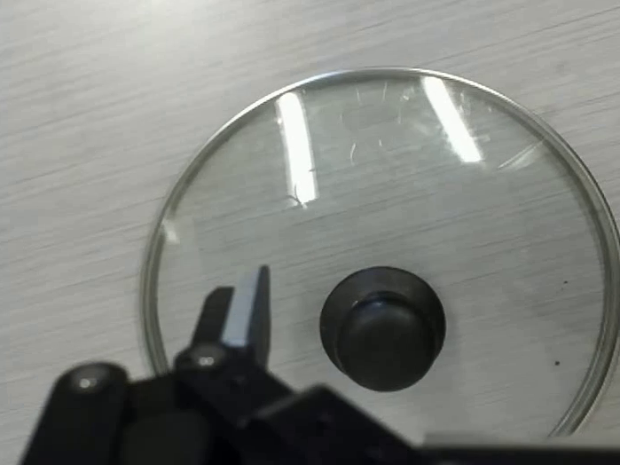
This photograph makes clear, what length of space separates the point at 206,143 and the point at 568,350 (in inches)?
8.65

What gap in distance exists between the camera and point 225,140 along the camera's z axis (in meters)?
0.33

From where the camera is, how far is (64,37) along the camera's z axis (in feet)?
1.07

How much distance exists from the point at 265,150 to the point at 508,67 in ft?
0.42

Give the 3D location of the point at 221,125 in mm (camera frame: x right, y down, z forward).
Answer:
(-45, -54, 331)

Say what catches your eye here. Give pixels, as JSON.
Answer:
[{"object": "glass lid", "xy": [376, 230]}]

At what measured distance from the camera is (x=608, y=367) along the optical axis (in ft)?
1.14

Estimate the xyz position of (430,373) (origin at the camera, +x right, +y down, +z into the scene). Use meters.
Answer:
(0.065, 0.076, 0.353)

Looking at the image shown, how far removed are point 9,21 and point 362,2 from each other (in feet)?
0.58

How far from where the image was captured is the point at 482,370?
0.35 meters

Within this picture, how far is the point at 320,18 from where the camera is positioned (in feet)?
1.04

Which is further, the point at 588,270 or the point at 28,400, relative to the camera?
the point at 28,400

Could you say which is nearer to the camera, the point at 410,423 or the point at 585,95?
the point at 585,95

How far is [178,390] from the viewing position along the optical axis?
11.2cm

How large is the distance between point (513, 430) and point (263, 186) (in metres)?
0.19

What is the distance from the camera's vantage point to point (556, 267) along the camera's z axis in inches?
13.25

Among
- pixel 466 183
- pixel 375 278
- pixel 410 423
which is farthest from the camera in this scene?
pixel 410 423

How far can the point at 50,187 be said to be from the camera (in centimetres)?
34.2
